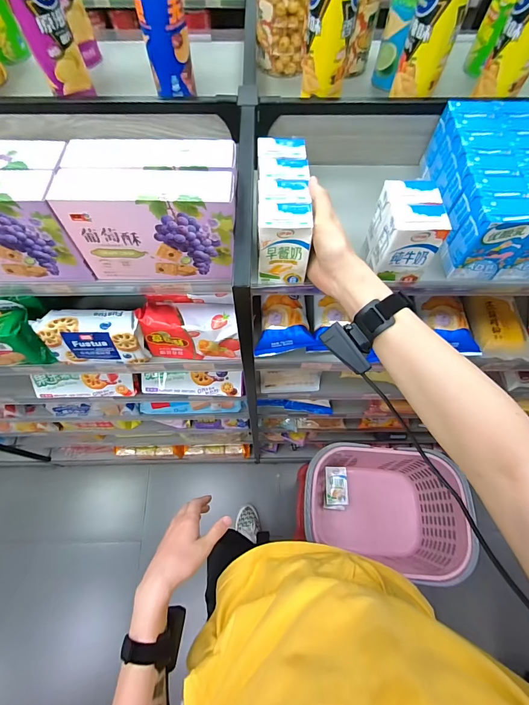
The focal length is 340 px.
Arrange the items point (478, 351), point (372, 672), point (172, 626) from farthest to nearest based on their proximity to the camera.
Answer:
point (478, 351), point (172, 626), point (372, 672)

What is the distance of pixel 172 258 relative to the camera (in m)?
0.444

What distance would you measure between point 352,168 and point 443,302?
0.290 metres

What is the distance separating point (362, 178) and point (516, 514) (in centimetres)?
54.4

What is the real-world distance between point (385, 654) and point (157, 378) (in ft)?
1.953

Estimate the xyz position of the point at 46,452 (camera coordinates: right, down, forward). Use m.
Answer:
(-0.916, 0.419, 1.437)

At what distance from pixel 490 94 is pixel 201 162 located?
0.476 metres

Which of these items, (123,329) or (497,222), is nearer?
(497,222)

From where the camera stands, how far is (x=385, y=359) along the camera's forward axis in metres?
0.388

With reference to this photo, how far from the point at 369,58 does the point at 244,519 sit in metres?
1.543

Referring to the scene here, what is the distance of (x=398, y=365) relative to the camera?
1.231 ft

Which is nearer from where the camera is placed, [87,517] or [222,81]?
[222,81]

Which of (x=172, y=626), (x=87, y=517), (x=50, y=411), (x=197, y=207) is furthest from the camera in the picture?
(x=87, y=517)

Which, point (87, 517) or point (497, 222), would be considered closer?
point (497, 222)

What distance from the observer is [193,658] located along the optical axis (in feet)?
1.616

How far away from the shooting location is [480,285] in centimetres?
51.7

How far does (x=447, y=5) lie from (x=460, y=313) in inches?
16.91

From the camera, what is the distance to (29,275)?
47.1cm

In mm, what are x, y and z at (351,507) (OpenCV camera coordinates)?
(276, 491, 1082)

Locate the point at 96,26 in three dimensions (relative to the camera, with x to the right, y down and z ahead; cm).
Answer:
(-66.5, -128.6, 134.9)

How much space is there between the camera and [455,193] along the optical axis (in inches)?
19.05

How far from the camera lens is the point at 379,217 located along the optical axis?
1.477 ft

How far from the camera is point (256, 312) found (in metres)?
0.645
